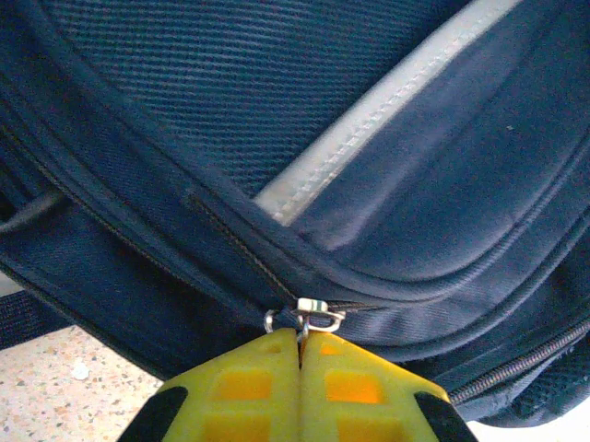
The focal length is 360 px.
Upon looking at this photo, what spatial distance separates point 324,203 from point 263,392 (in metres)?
0.045

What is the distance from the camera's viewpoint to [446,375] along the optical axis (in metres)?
0.126

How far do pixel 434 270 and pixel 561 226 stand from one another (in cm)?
6.4

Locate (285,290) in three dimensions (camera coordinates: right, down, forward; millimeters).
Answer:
(-2, 17, 89)

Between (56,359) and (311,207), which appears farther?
(56,359)

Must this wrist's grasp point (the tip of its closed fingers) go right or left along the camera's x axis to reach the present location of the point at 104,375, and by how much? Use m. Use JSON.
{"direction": "left", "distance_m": 0.096}

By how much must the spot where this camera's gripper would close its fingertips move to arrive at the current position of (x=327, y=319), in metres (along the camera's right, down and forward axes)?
(0.007, -0.009, 0.001)

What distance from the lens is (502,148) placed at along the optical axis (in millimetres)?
115

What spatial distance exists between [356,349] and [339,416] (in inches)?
0.89

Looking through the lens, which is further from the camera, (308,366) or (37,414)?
(37,414)

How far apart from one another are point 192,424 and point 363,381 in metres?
0.033

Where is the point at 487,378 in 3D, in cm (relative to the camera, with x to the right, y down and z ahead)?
(6.7, 5.5, 12.4)

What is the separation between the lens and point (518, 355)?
131 mm

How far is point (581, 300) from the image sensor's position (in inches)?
5.58

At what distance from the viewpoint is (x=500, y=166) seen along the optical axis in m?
0.114

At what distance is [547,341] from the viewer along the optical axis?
13.5 centimetres

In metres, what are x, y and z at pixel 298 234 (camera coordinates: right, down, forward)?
(0.001, 0.003, 0.083)

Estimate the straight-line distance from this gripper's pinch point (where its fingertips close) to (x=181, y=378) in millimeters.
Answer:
35

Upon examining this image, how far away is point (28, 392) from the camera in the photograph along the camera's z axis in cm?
16.8

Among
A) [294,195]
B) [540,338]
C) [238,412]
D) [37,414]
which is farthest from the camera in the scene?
[37,414]

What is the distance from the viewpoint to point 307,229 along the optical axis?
0.084m

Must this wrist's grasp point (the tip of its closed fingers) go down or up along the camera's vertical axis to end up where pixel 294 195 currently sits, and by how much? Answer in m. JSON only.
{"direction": "up", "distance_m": 0.040}

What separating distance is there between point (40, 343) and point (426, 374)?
0.177m

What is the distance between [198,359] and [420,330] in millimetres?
72

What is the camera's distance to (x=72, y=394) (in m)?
0.172

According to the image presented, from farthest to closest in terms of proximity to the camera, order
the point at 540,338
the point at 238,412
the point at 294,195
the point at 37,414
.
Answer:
the point at 37,414 > the point at 540,338 > the point at 294,195 > the point at 238,412
